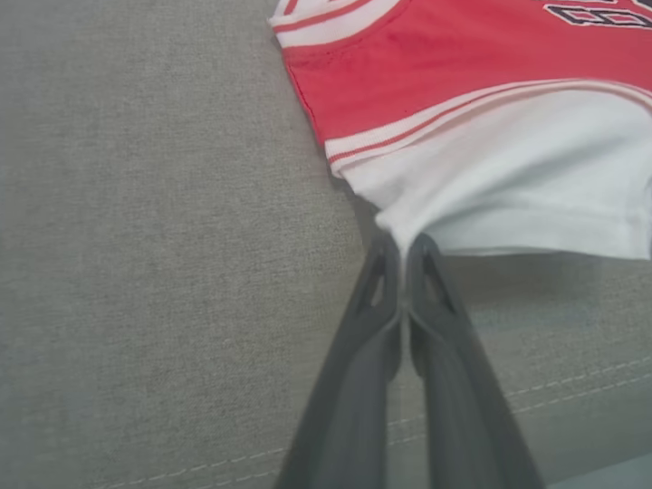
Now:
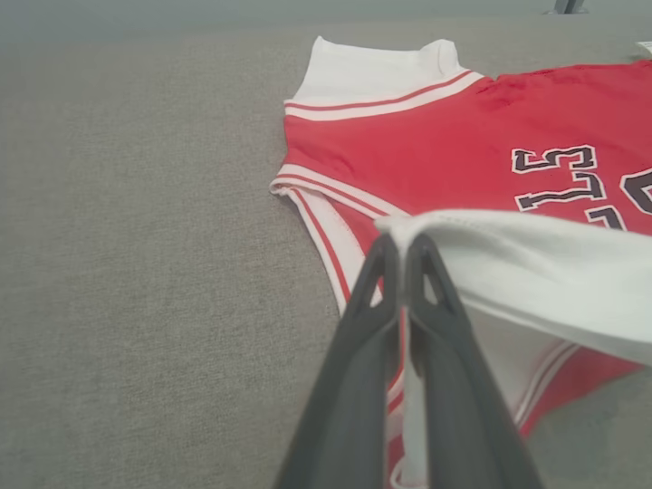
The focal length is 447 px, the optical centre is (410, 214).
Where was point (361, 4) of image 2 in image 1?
out of view
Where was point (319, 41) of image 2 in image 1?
out of view
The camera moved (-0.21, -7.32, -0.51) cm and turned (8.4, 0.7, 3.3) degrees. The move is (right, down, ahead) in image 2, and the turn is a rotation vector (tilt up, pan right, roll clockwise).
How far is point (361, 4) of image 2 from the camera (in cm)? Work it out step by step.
In image 1: out of view, so can't triangulate
Depth by eye ≈ 72.5 cm
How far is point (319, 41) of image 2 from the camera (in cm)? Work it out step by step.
In image 1: out of view, so can't triangulate
Depth by eye ≈ 39.0 cm
